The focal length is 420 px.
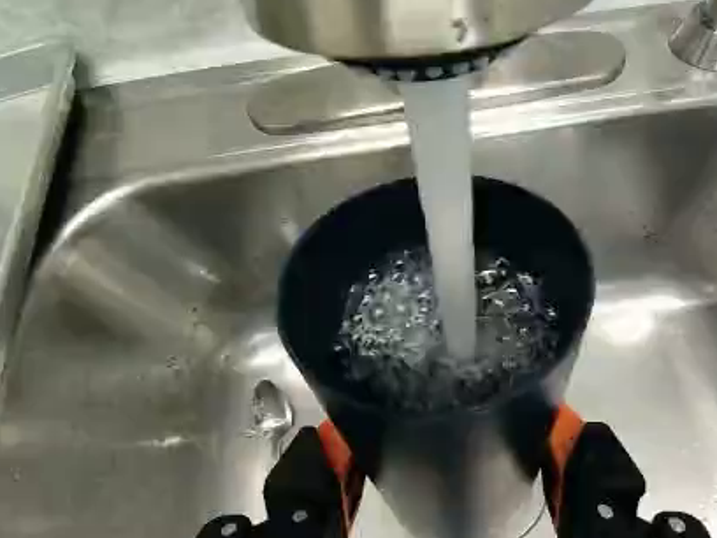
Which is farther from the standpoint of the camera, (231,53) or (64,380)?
(231,53)

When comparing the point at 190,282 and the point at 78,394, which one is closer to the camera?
the point at 78,394

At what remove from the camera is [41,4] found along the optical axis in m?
0.369

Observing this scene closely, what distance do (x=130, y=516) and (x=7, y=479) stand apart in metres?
0.093

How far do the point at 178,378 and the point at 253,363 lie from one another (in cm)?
7.4

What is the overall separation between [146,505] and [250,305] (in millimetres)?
183

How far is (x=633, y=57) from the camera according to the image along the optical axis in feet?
0.934

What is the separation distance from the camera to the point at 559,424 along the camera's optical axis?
0.144 metres

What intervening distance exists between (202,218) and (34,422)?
16.5 cm

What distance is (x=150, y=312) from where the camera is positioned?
0.370 meters

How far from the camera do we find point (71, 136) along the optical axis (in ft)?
1.216

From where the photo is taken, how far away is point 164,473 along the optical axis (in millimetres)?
359

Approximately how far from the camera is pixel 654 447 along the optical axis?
32.6 cm

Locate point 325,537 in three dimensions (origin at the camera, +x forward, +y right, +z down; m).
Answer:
(0.119, -0.010, 0.079)

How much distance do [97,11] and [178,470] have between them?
35.4 centimetres

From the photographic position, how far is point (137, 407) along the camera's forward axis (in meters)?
0.350

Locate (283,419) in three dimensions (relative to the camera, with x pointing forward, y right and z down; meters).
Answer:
(0.424, -0.073, 0.150)

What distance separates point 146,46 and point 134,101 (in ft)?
0.145

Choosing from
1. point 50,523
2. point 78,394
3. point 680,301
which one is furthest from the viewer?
point 680,301

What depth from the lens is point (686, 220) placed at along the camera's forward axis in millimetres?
332

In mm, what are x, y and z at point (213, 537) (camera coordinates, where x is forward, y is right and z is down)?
(118, -40, 75)

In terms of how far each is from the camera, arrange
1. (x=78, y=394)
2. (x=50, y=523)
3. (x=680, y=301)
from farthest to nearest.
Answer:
(x=680, y=301) → (x=78, y=394) → (x=50, y=523)
